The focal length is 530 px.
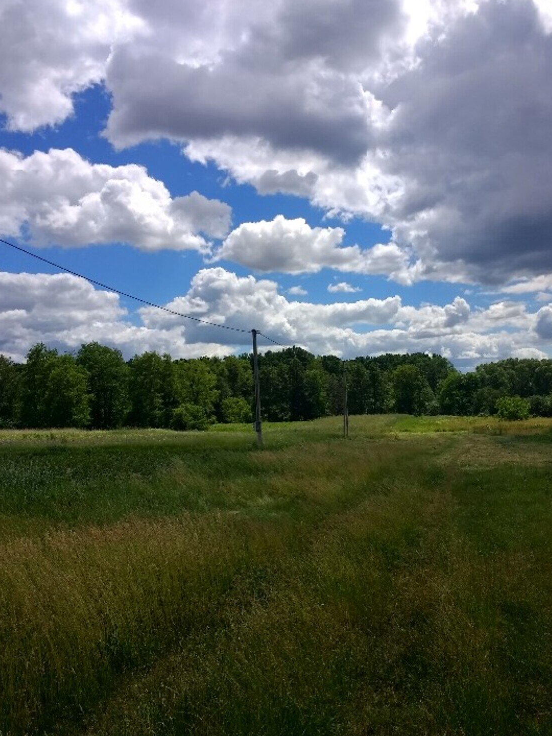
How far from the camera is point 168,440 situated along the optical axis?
118ft

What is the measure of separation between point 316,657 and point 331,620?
2.50ft

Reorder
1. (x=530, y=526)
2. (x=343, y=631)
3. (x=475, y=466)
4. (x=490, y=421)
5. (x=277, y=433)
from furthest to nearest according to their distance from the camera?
(x=490, y=421) → (x=277, y=433) → (x=475, y=466) → (x=530, y=526) → (x=343, y=631)

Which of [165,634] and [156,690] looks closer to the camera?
[156,690]

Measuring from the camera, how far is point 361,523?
427 inches

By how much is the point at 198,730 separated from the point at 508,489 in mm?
14451

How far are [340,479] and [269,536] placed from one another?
8.57 meters

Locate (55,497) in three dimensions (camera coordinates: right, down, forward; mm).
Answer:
(-5377, 3176, 12919)

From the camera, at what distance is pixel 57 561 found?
291 inches

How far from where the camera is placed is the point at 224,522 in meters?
10.5

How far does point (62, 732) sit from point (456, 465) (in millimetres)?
23859

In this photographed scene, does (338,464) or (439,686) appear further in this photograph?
(338,464)

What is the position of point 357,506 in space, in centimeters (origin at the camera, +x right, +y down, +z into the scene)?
(212, 361, 1372)

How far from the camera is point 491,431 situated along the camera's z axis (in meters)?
56.2

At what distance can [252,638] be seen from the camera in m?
5.80

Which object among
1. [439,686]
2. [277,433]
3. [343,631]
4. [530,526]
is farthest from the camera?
[277,433]

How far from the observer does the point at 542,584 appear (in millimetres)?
7366

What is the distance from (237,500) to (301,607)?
335 inches

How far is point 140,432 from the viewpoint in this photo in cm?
5348

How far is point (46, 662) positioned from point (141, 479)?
11.9 meters

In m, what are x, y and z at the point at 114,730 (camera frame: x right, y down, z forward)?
(-1.35, 3.04, 4.41)

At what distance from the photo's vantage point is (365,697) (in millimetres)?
4822

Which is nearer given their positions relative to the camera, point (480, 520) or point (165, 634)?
point (165, 634)
